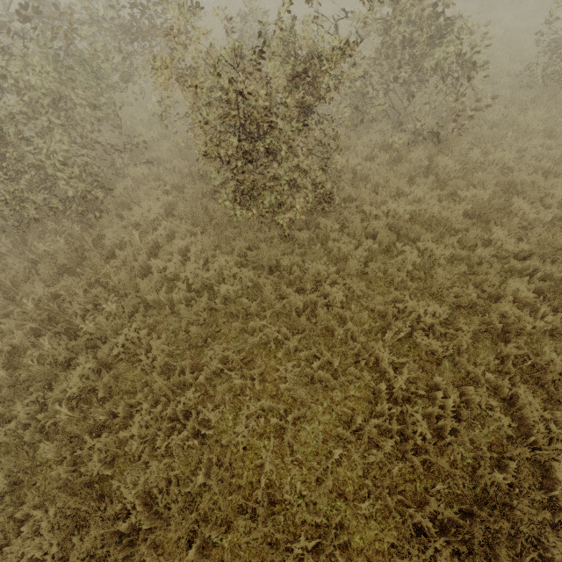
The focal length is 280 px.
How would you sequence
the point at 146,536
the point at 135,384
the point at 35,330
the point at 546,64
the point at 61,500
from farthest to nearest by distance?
the point at 546,64 → the point at 35,330 → the point at 135,384 → the point at 61,500 → the point at 146,536

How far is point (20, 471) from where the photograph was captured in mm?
4141

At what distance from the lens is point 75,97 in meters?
6.21

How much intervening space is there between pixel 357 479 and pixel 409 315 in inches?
110

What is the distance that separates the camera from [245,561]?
3682 mm

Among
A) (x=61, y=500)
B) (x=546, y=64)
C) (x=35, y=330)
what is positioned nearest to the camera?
(x=61, y=500)

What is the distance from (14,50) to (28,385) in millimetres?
6434

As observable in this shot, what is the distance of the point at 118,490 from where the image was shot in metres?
4.11

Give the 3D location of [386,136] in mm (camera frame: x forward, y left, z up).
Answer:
(7742, -2915, 3980)

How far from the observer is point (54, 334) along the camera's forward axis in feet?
17.1

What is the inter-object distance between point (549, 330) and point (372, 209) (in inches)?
158

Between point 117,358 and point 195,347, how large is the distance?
1320 mm

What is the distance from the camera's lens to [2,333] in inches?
228

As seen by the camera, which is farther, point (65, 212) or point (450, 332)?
point (65, 212)

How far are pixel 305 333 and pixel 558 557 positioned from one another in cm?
400

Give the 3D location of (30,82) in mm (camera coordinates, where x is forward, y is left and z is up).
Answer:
(6312, 5632, 4448)

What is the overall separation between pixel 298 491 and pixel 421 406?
7.59ft

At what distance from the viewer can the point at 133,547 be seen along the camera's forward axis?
383 centimetres

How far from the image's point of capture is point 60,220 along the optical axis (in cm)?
664

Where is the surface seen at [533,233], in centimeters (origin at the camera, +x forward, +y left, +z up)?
(604, -543, 103)

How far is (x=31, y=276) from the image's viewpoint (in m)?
6.39

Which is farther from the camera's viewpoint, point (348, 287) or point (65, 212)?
point (65, 212)

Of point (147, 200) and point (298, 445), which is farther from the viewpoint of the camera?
point (147, 200)
